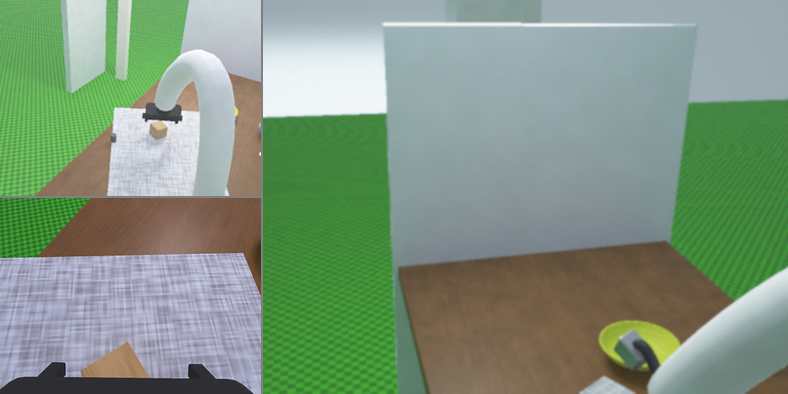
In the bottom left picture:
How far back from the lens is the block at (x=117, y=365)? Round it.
6 inches.
